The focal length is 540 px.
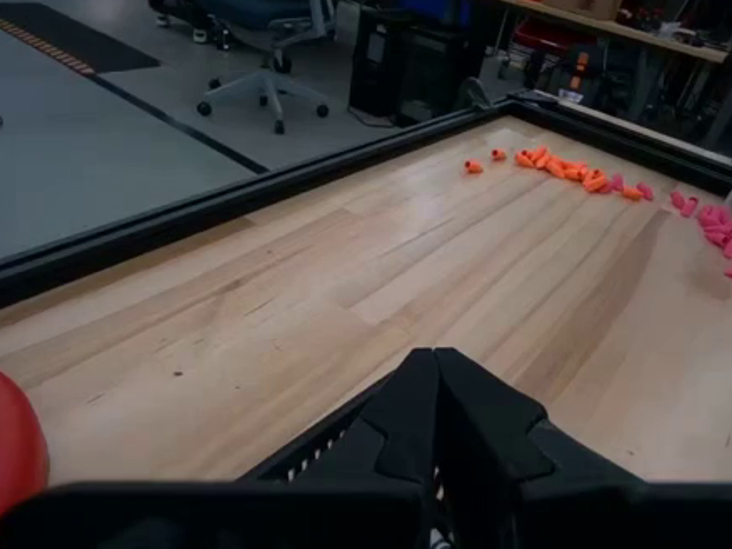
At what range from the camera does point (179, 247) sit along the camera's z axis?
38.7 cm

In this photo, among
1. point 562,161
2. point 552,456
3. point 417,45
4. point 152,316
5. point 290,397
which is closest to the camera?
point 552,456

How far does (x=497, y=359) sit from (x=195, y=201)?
24.9 centimetres

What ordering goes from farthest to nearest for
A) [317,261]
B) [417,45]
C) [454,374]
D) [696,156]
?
[417,45] > [696,156] > [317,261] > [454,374]

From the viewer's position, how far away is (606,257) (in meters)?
0.467

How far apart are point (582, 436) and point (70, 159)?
7.464ft

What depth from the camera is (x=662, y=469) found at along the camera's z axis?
284 mm

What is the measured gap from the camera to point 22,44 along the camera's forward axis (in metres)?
3.089

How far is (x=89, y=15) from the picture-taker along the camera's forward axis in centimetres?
375.4

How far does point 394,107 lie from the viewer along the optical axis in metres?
3.018

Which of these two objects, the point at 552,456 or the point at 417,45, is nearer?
the point at 552,456

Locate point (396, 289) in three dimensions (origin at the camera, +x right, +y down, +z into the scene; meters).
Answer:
(0.022, 0.011, 0.383)

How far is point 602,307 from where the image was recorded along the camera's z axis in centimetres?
40.2

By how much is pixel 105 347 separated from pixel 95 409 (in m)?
0.044

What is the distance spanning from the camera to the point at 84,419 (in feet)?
0.861

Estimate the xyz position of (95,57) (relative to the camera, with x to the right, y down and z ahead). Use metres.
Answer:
(-1.509, -1.212, 3.102)

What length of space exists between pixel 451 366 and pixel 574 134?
72.0 centimetres

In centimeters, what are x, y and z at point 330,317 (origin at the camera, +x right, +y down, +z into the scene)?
(-2.2, 2.8, 35.0)

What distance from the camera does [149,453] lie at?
25.3 cm

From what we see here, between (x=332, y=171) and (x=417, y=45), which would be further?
(x=417, y=45)

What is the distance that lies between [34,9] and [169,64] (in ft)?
4.248

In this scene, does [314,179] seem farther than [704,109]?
No

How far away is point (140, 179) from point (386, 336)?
1.985 m
